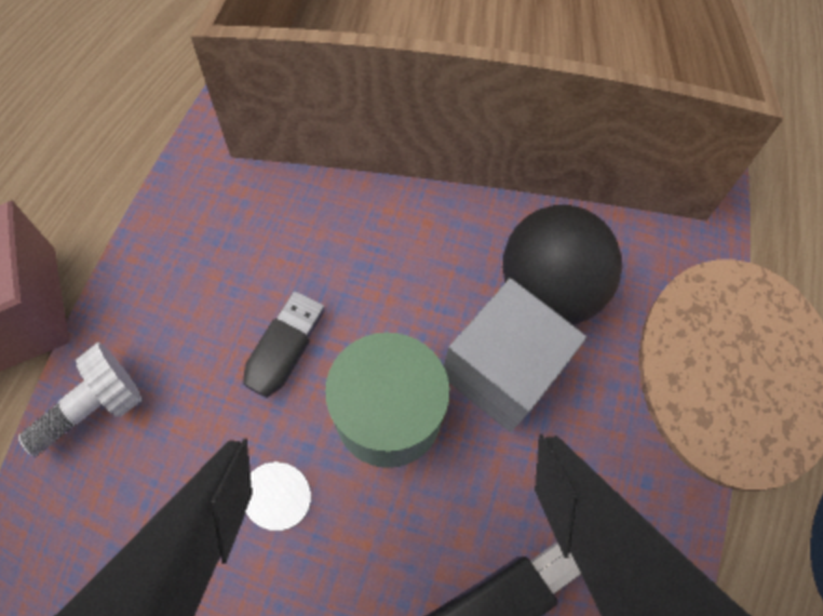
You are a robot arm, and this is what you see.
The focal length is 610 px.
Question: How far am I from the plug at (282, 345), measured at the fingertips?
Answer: The plug at (282, 345) is 82 mm away.

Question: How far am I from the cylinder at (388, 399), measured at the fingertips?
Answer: The cylinder at (388, 399) is 41 mm away.

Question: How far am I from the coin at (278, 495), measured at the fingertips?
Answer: The coin at (278, 495) is 73 mm away.

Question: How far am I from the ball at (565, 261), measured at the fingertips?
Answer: The ball at (565, 261) is 86 mm away.

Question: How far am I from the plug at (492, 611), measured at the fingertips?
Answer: The plug at (492, 611) is 68 mm away.

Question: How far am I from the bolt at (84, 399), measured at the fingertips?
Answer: The bolt at (84, 399) is 113 mm away.

